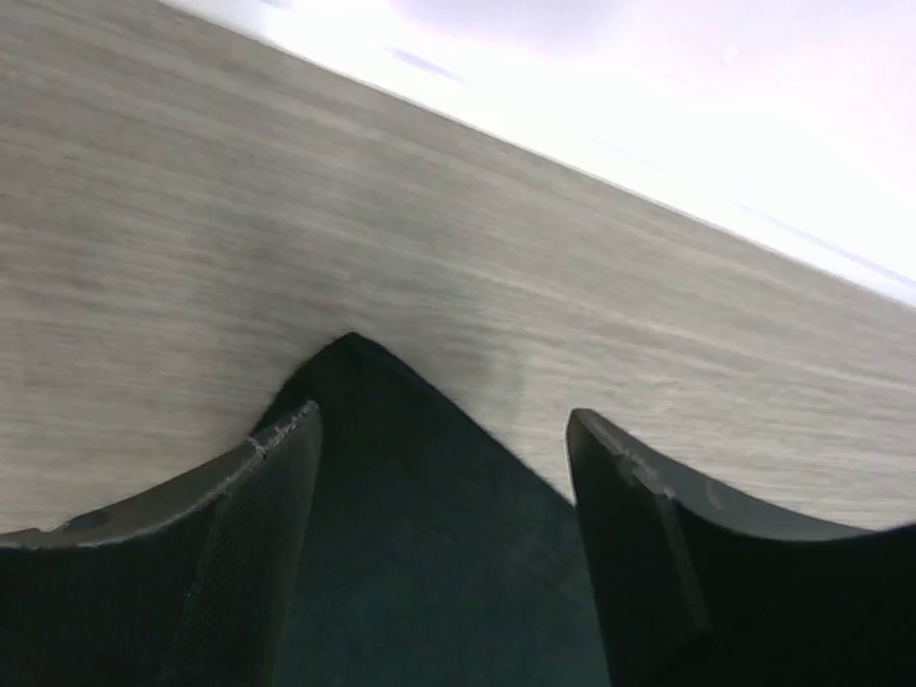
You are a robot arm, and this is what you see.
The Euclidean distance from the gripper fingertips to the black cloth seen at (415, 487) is 3.2 centimetres.
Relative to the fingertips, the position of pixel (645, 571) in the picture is lower.
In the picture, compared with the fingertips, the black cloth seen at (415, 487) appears lower.
